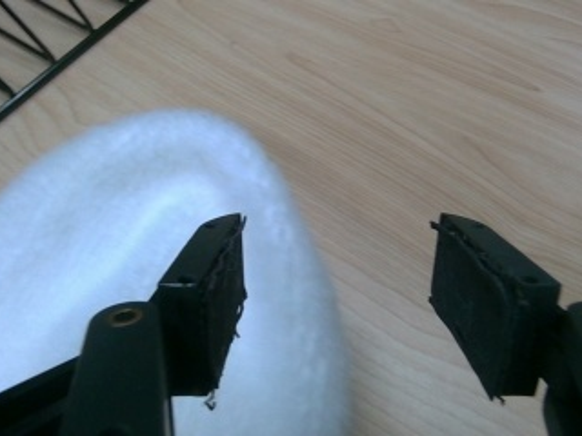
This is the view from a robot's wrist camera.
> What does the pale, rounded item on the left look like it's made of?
It seems to be made of a soft, fuzzy fabric such as fleece or felt.
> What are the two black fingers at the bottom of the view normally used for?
They are normally used for grasping and holding objects.
> Give the 3D distance separating the spot at (104, 253) and the surface at (40, 384). Round it.
The distance of the spot at (104, 253) from the surface at (40, 384) is about 0.14 m.
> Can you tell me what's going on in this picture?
Two black gripper fingers are held open above a wood-grain surface, with a fuzzy whitish item on the left and part of a black wire frame in the top left corner.
